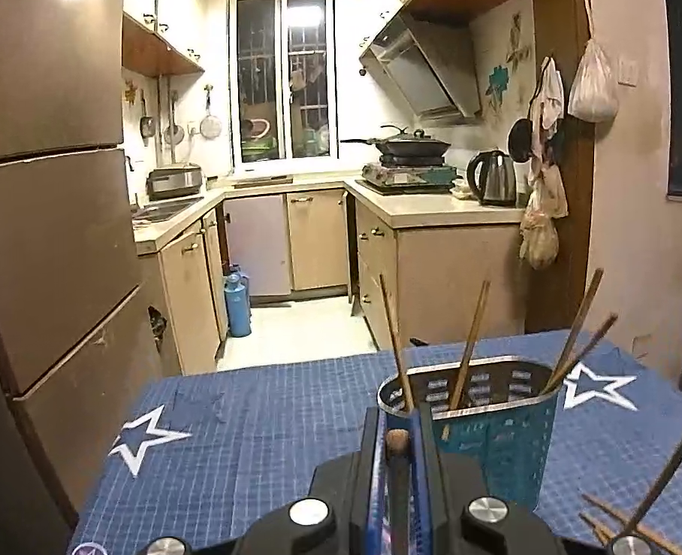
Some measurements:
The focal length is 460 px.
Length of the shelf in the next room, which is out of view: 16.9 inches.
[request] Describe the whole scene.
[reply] A table with a blue grid-patterned cloth and white stars stands in the foreground, with a teal perforated basket holding several thin wooden sticks and more sticks lying to the right. A dark gripper reaches in from the bottom edge with a stick between its jaws. Behind the table is a kitchen with pale cabinets, a stove with a dark pan, a kettle, a range hood and a barred window.
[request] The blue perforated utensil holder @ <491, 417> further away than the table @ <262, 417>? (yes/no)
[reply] No.
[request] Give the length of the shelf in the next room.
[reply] 16.9 inches
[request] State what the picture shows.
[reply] It shows a gripper with a wooden stick at a blue-covered table, facing a small kitchen with cabinets, a stove and a window.
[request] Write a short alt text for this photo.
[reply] A gripper holds a stick above a blue-covered table in a home kitchen.
